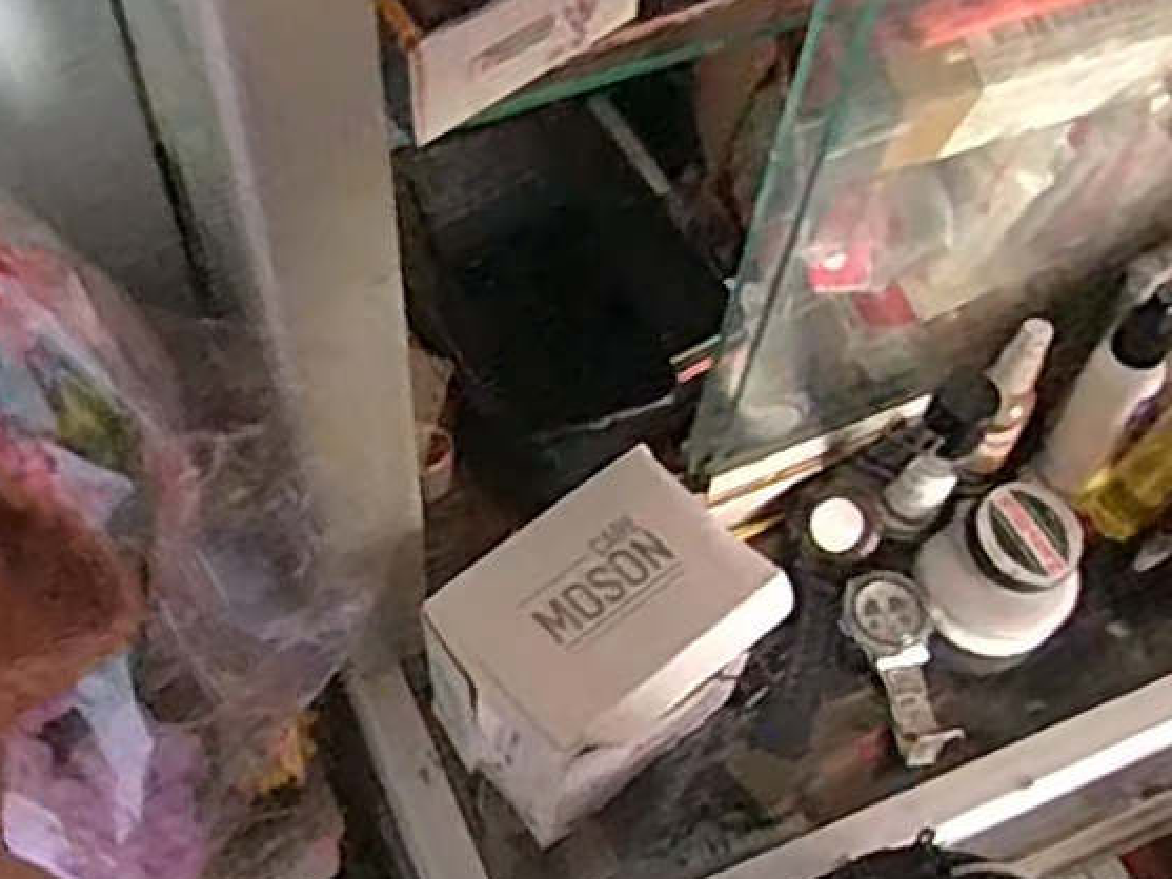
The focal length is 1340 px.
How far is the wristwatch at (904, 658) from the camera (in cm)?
69.0
